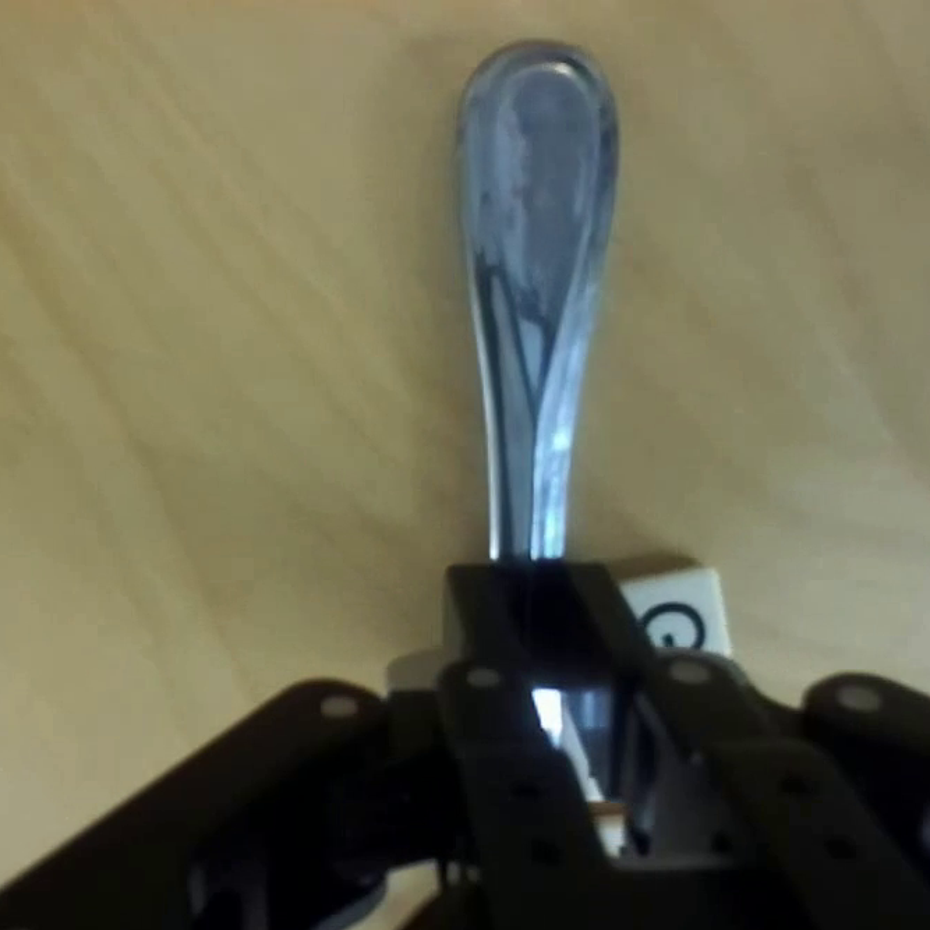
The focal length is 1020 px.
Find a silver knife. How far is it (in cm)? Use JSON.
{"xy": [540, 183], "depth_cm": 14.9}
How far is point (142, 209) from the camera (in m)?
0.170
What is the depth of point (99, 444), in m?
0.175
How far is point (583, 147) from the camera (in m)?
0.147
